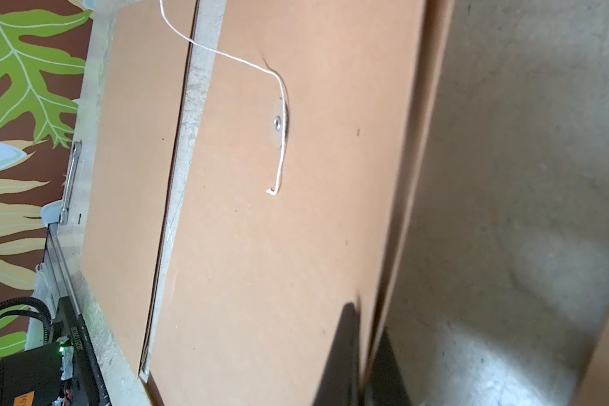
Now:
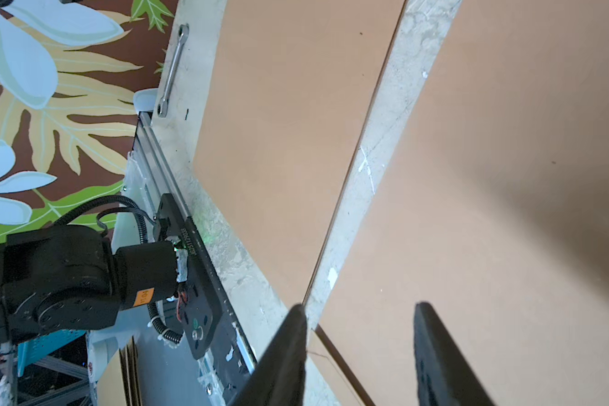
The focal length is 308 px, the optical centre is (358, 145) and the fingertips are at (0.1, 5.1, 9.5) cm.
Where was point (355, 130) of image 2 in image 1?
[163, 209]
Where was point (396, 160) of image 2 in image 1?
[180, 224]
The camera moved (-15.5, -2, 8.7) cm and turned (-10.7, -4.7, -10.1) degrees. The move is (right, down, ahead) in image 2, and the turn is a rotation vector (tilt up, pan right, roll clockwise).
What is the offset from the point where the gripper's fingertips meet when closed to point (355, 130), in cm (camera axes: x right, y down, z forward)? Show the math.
Same point in image 1: (163, 209)
Lens distortion: small
Without the rotation = (163, 209) rotated by (10.7, 4.7, 10.1) degrees = (196, 118)
Disparity in x = 196 - 355 = -159 px
Pixels from centre = 196 - 358 = -162 px
Depth = (focal length * move right - pixels from centre * move ahead) / disparity = (308 * (-15.5) - (-162) * 8.7) / (-159) = (-4774 - (-1409.4)) / (-159) = -3364.6 / (-159) = 21.2 cm
Right of the camera = (x - centre x) * depth / focal length = (355 - 358) * 21.2 / 308 = -0.2 cm
Down from the camera = (y - centre y) * depth / focal length = (130 - 145) * 21.2 / 308 = -1.0 cm
Offset = (right, down, depth) - fingertips = (-0.2, -1.0, 21.2) - (0.1, 5.1, 9.5) = (-0.3, -6.1, 11.7) cm
Is that point where the fingertips would close? no
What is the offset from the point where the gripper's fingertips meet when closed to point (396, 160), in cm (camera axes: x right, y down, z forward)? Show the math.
Same point in image 1: (180, 224)
Lens distortion: small
Without the rotation = (180, 224) rotated by (10.7, 4.7, 10.1) degrees = (210, 135)
Disparity in x = 210 - 396 = -186 px
Pixels from centre = 210 - 358 = -148 px
Depth = (focal length * move right - pixels from centre * move ahead) / disparity = (308 * (-15.5) - (-148) * 8.7) / (-186) = (-4774 - (-1287.6)) / (-186) = -3486.4 / (-186) = 18.7 cm
Right of the camera = (x - centre x) * depth / focal length = (396 - 358) * 18.7 / 308 = 2.3 cm
Down from the camera = (y - centre y) * depth / focal length = (160 - 145) * 18.7 / 308 = 0.9 cm
Offset = (right, down, depth) - fingertips = (2.3, 0.9, 18.7) - (0.1, 5.1, 9.5) = (2.2, -4.2, 9.2) cm
Is that point where the fingertips would close? no
